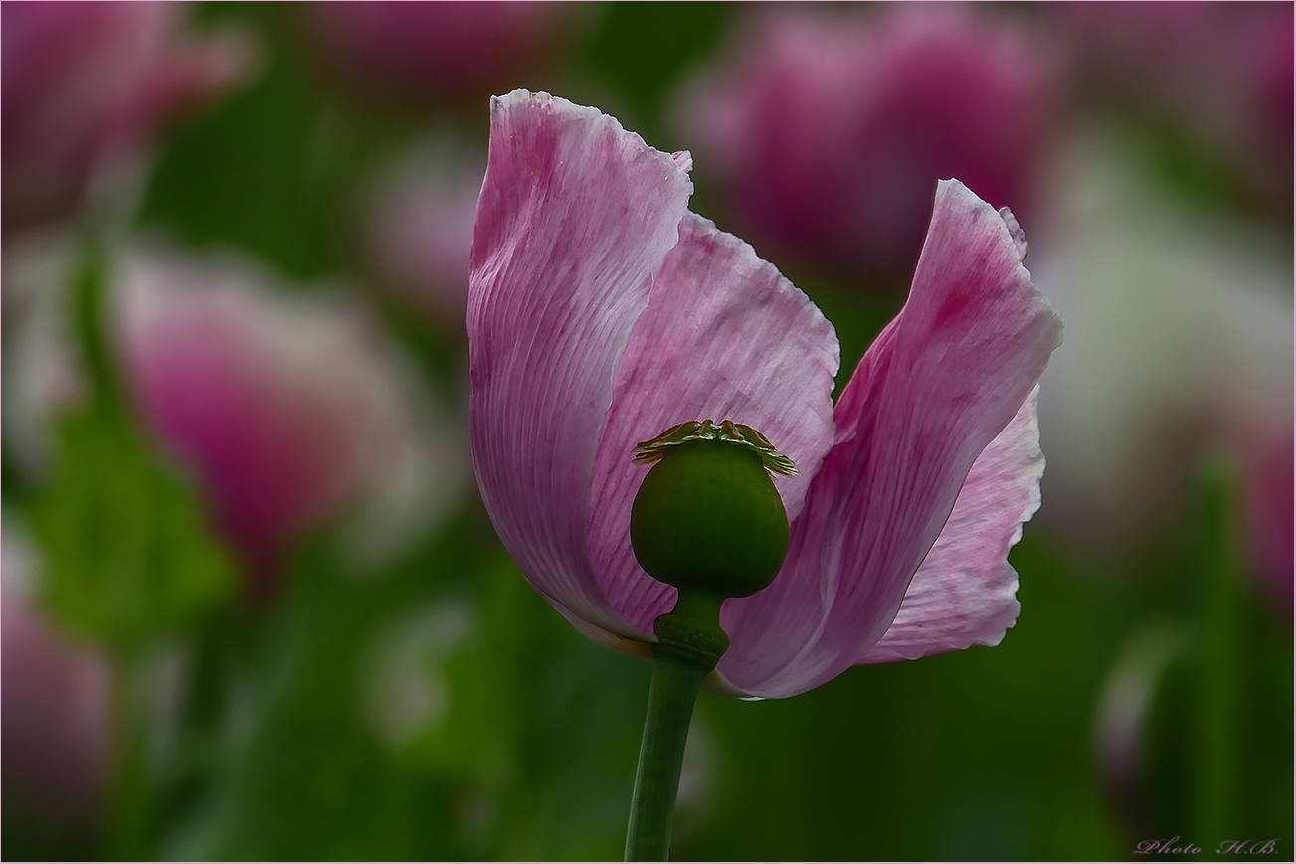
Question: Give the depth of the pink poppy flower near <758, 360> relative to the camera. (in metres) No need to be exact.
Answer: 0.32 metres

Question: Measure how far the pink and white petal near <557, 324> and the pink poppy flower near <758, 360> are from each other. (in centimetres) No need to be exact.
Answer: 3 centimetres

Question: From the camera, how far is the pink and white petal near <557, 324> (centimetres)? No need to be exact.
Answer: 31 centimetres

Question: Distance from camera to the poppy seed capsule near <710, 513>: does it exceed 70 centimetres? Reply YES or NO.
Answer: NO

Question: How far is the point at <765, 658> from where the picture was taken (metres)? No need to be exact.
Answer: 0.32 metres

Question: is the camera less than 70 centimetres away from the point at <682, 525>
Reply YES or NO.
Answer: YES

